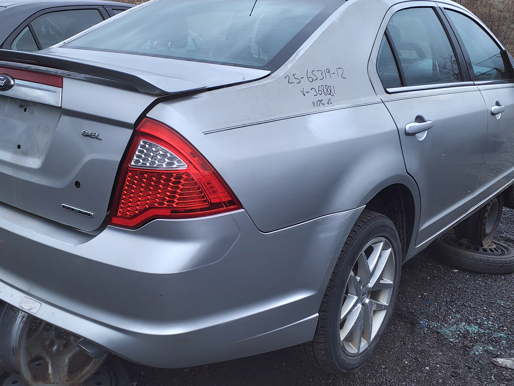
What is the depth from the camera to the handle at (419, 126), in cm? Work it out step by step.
Edges: (404, 130), (433, 122)
Physical size across the line of sight ≈ 11.9 cm
Size in the image = √((433 - 404)² + (130 - 122)²) = 30 px
Focal length ≈ 520 px
Depth = focal length · physical size / size in the image = 520 · 11.9 / 30 = 206.3 cm
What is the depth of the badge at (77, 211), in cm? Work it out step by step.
Edges: (61, 205), (94, 215)
Physical size across the line of sight ≈ 9.5 cm
Size in the image = √((94 - 61)² + (215 - 205)²) = 34 px
Depth = focal length · physical size / size in the image = 520 · 9.5 / 34 = 145.3 cm
